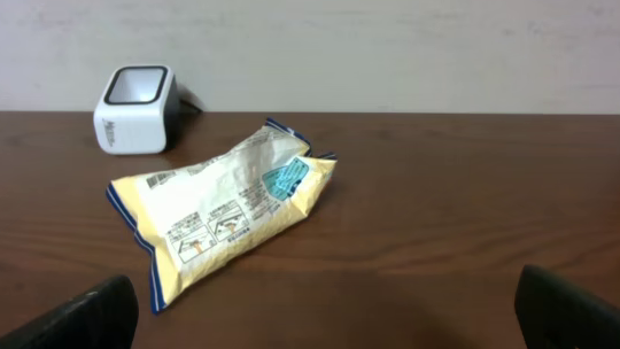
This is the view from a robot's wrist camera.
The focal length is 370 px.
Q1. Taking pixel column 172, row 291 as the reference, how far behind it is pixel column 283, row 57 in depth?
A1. roughly 27.1cm

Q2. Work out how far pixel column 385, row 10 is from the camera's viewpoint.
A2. roughly 51.7cm

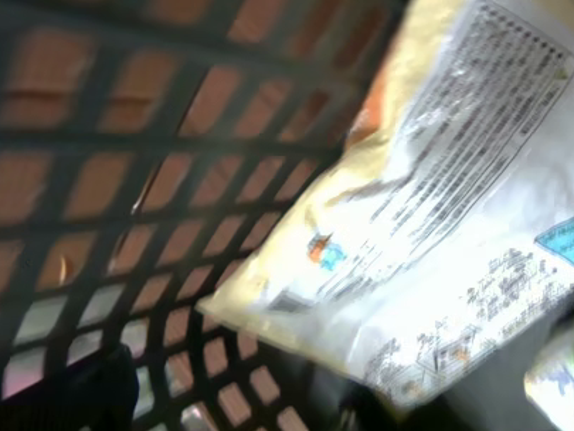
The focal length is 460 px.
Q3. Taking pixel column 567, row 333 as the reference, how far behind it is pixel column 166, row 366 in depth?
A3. roughly 9.3cm

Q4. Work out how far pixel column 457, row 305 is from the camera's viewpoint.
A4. roughly 18.6cm

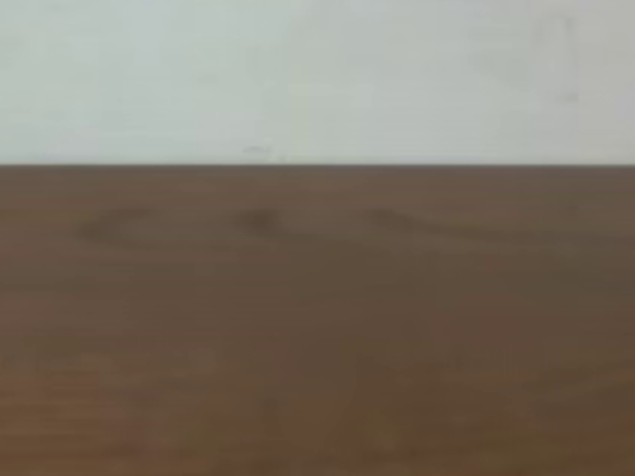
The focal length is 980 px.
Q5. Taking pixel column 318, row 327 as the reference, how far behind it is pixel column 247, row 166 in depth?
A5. roughly 15.9cm

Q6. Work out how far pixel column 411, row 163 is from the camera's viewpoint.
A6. roughly 63.5cm

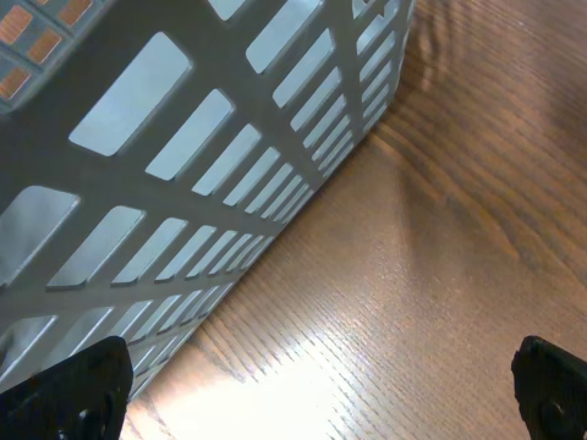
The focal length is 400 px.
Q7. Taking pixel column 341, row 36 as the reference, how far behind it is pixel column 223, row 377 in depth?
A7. roughly 16.2cm

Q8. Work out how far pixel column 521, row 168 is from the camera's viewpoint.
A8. roughly 25.2cm

